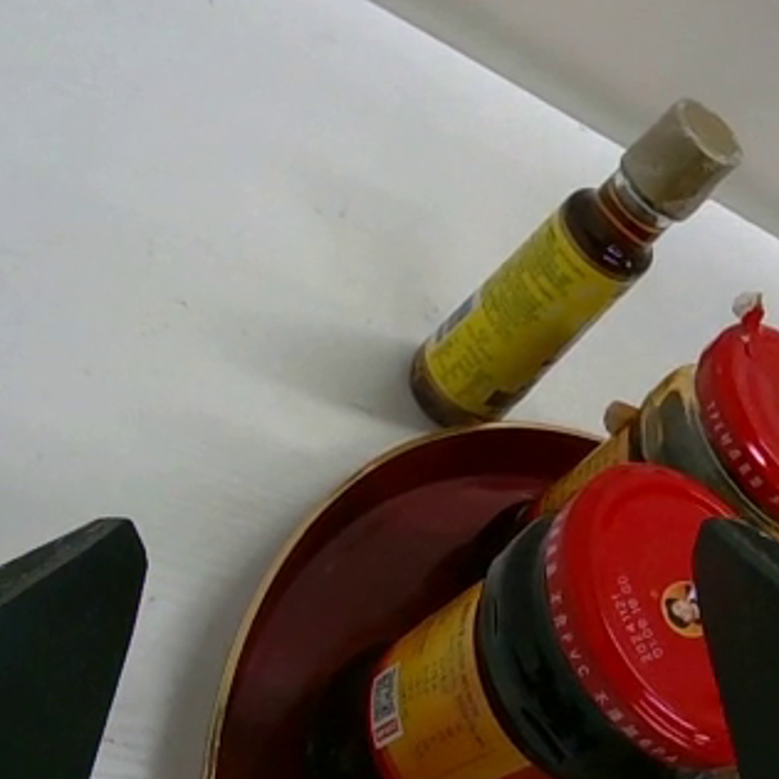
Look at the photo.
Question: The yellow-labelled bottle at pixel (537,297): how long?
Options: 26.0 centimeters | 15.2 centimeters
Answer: 15.2 centimeters

